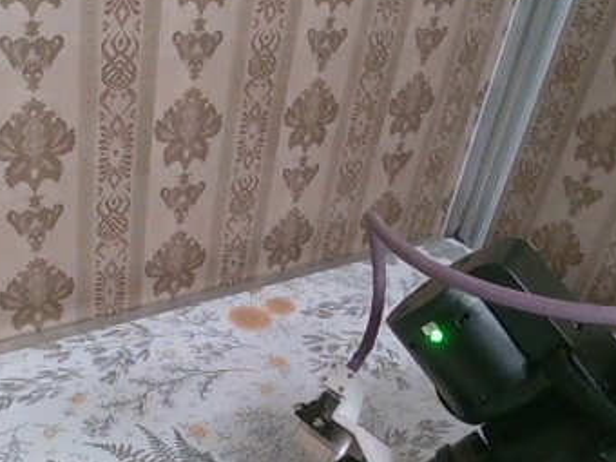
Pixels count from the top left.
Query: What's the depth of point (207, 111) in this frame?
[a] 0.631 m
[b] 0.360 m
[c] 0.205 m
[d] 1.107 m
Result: a
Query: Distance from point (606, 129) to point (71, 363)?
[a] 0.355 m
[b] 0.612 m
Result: b
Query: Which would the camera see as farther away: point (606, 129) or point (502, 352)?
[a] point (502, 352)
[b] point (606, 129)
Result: b
